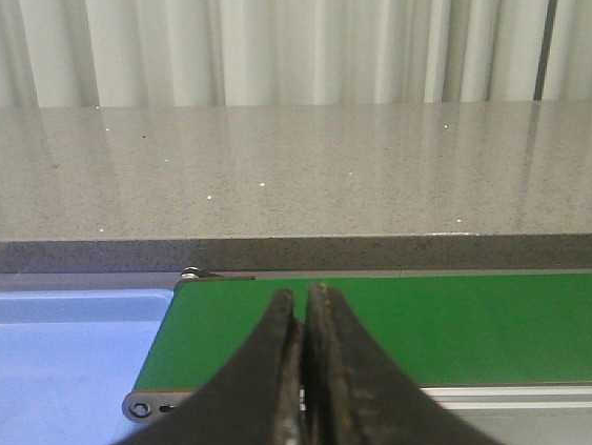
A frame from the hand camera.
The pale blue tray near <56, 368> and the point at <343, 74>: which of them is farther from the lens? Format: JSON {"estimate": "point at <343, 74>"}
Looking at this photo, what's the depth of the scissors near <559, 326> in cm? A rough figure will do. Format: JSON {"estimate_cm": null}
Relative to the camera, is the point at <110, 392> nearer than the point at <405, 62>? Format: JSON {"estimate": true}
